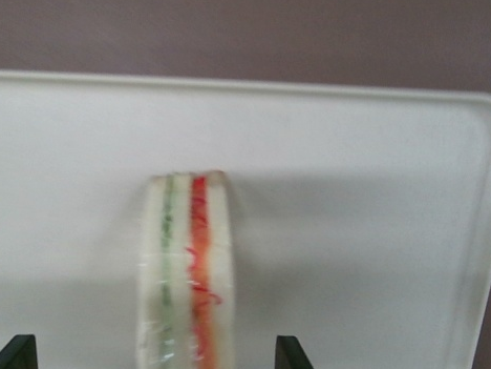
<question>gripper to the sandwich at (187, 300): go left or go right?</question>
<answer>right</answer>
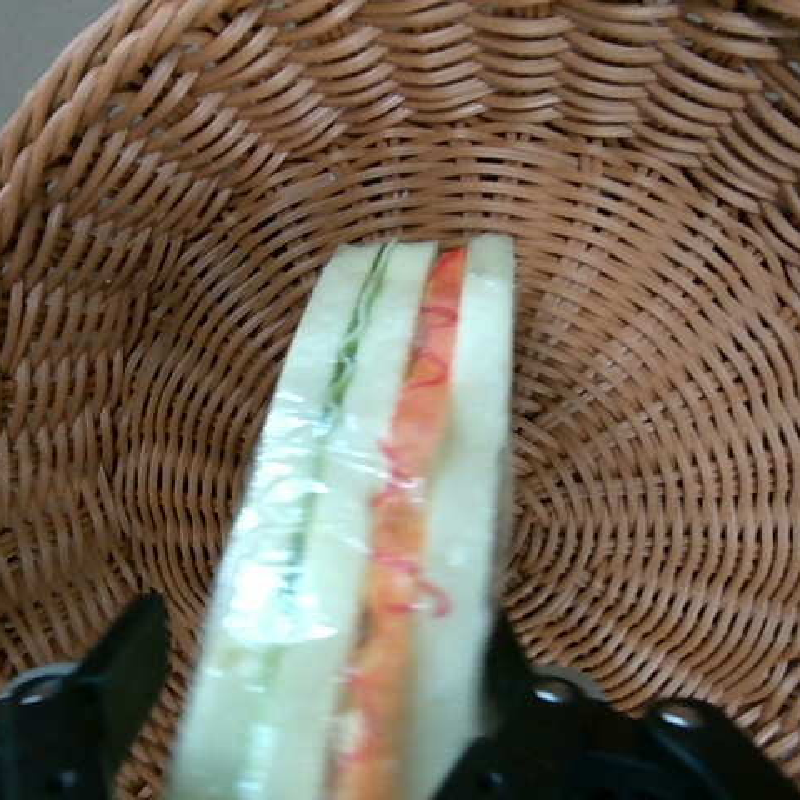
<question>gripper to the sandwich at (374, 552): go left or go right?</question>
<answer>right</answer>
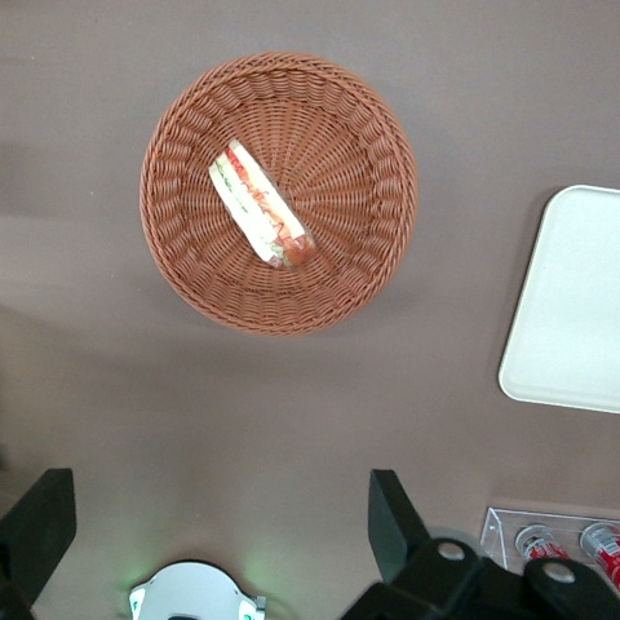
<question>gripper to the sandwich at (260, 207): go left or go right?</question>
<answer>right</answer>
